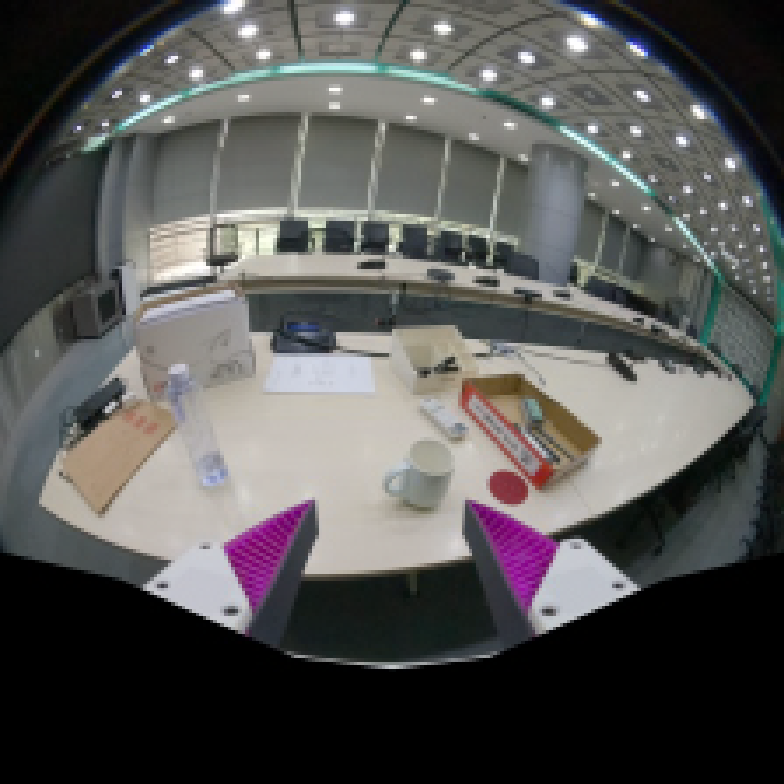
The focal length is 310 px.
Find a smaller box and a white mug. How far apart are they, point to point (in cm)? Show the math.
Smaller box: at (414, 348), depth: about 86.4 cm
White mug: at (421, 481), depth: about 46.6 cm
Gap across the image: about 26.3 cm
Depth gap = 86.4 - 46.6 = 39.8 cm
Straight-line distance = sqrt(gap across the image^2 + depth gap^2) = sqrt(26.3^2 + 39.8^2) = 47.7 cm
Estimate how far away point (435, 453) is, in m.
0.503
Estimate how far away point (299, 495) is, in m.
0.500
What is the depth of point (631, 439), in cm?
76.2
